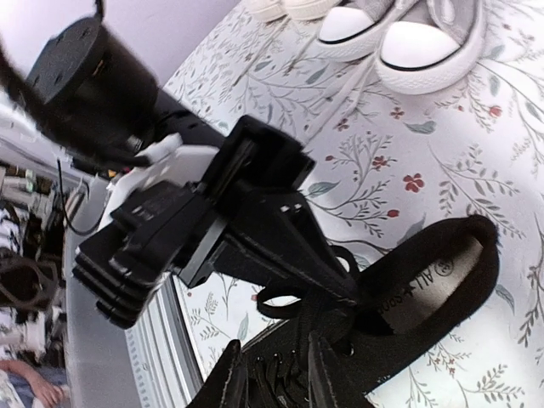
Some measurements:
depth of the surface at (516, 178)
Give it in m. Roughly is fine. About 0.16 m from the camera.
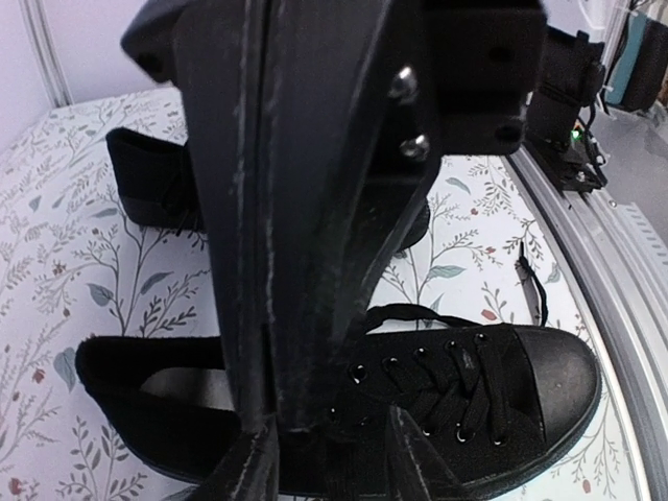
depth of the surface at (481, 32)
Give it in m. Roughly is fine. About 0.06 m from the camera.
